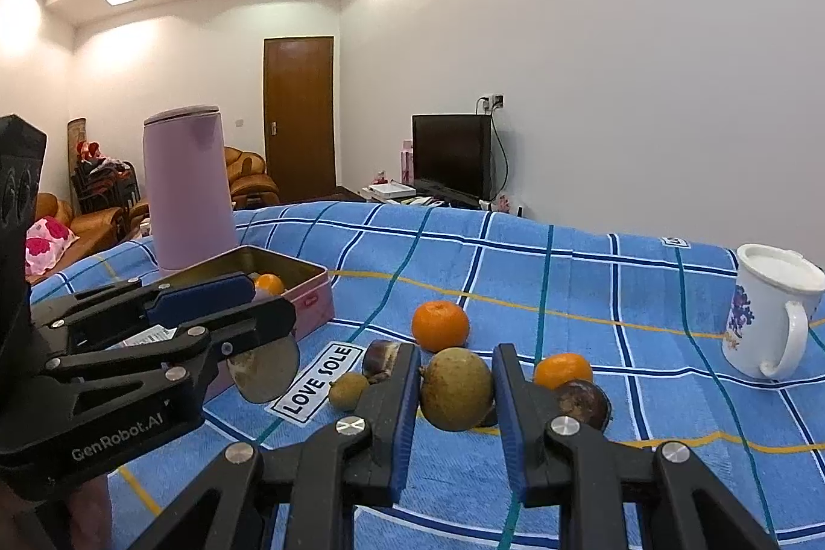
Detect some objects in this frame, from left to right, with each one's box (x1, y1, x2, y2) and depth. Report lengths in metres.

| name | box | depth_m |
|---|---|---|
| brown leather sofa | [128, 147, 280, 233] | 3.096 |
| pink bottle | [143, 106, 238, 271] | 0.387 |
| brown wooden door | [264, 37, 336, 203] | 3.853 |
| dark brown chestnut | [362, 340, 400, 385] | 0.236 |
| black television | [413, 114, 493, 200] | 2.023 |
| dark brown chestnut | [555, 379, 612, 432] | 0.195 |

